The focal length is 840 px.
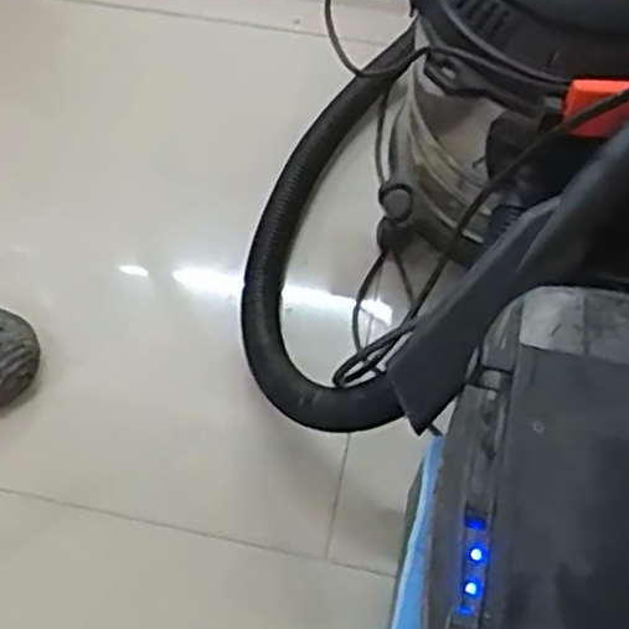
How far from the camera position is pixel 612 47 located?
0.561 m

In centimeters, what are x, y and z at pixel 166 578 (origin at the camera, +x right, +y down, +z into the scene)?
(-13.9, 24.7, 79.7)

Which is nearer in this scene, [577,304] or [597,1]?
[577,304]

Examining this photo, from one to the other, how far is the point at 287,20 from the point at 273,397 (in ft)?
1.672

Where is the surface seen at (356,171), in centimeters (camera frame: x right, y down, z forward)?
(4.9, -16.7, 96.7)

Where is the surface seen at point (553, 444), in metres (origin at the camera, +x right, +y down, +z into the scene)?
(0.104, 0.056, 0.368)

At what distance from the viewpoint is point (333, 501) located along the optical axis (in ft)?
2.696

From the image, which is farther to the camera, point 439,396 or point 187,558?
point 187,558

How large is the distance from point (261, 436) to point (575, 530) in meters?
0.544

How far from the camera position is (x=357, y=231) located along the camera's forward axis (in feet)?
3.185

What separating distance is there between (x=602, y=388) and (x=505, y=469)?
0.185 ft

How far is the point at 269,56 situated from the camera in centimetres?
102.2

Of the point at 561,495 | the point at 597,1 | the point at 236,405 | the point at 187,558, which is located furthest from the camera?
the point at 236,405

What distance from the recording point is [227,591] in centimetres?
79.0

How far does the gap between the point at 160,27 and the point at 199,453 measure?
0.551m

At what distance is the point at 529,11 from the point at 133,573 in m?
0.599

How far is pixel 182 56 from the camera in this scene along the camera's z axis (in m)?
1.046

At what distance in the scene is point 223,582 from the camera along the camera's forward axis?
0.793 metres

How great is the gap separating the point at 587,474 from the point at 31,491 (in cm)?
62.4

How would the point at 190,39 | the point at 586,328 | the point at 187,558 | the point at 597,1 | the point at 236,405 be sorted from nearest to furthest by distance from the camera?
the point at 586,328 → the point at 597,1 → the point at 187,558 → the point at 236,405 → the point at 190,39

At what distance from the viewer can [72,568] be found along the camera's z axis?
2.628 feet

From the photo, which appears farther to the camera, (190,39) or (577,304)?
(190,39)

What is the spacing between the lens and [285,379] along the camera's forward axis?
0.763 m
